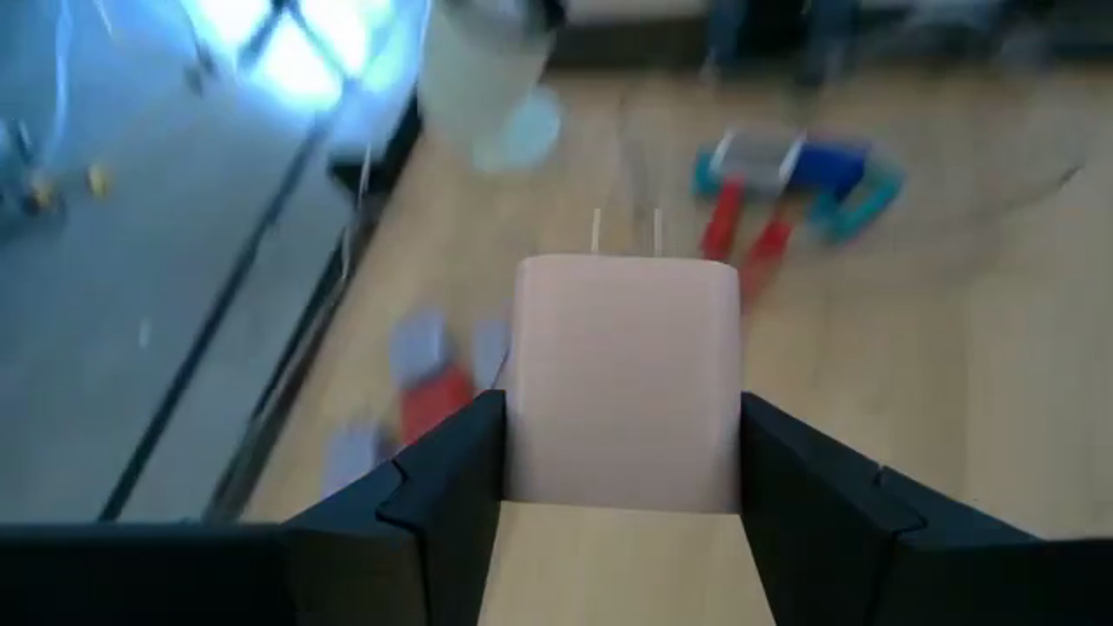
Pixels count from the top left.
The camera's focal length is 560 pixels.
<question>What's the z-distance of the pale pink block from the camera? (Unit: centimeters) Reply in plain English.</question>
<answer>The camera sees the pale pink block at a depth of 9.9 centimetres.</answer>
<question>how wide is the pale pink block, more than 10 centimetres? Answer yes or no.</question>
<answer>no</answer>
